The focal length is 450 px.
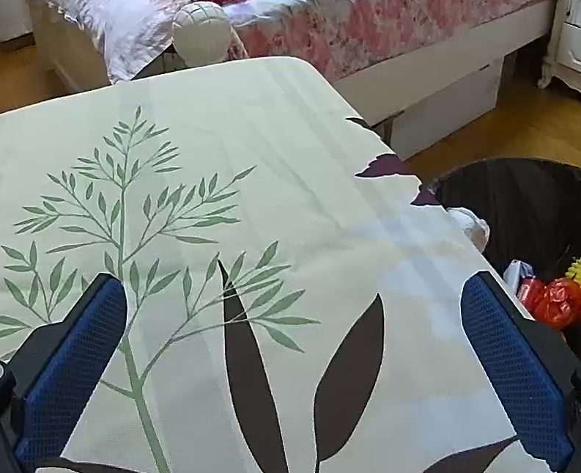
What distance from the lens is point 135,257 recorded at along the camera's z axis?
9.98 inches

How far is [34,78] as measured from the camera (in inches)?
77.68

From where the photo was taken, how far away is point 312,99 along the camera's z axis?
1.278 feet

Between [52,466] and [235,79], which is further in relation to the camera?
[235,79]

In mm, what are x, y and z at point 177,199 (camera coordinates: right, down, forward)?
(-75, -24, 293)

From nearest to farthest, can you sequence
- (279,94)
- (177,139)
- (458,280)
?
(458,280), (177,139), (279,94)

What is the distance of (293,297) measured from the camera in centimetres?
23.6

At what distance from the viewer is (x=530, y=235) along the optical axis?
1.422 ft

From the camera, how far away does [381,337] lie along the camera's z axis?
0.218m

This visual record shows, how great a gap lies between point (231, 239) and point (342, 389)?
11.2cm

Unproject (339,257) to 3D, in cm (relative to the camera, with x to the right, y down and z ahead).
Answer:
(2.8, 1.2, 25.6)

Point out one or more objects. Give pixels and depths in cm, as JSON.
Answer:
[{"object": "leaf-printed cream tablecloth", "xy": [161, 198], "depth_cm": 29.3}]

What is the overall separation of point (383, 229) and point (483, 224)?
18.5cm

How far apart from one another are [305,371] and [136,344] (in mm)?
84

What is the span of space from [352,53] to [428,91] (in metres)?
0.384

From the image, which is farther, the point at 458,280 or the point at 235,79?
the point at 235,79

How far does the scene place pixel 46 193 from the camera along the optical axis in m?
0.298

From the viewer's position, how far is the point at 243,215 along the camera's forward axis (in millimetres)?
281
